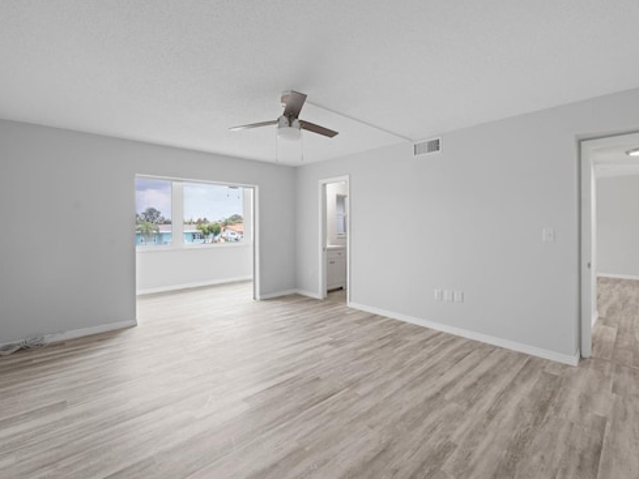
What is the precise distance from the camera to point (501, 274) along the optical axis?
3.39 m

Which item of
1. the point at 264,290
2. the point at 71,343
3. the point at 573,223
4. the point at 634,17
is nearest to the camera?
the point at 634,17

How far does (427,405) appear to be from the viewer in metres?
2.32

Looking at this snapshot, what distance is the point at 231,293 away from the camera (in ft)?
22.3

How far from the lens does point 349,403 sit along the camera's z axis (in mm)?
2397

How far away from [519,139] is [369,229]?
7.87ft

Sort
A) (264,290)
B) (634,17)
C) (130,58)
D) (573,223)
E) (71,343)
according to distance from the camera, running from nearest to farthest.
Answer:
(634,17) < (130,58) < (573,223) < (71,343) < (264,290)

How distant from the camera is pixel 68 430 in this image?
2.30m

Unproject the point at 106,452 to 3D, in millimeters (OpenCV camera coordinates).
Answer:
(-1261, 1281, 2042)

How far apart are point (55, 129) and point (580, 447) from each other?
19.2 ft

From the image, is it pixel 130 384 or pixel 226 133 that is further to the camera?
pixel 226 133

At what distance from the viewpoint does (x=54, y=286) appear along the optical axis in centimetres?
414

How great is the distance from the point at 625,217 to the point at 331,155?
7.23m

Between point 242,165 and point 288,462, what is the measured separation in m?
4.83

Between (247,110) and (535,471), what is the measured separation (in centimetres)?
364

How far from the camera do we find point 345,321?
176 inches

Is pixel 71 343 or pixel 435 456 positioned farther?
pixel 71 343

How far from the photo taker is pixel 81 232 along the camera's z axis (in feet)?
14.1

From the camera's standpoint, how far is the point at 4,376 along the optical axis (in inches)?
125

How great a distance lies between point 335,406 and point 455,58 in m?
2.70

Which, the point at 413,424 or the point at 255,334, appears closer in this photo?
the point at 413,424

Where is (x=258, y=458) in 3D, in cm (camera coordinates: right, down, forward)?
(-34, 128, 189)

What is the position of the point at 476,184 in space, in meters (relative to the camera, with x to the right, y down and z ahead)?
(1.88, -0.65, 3.58)
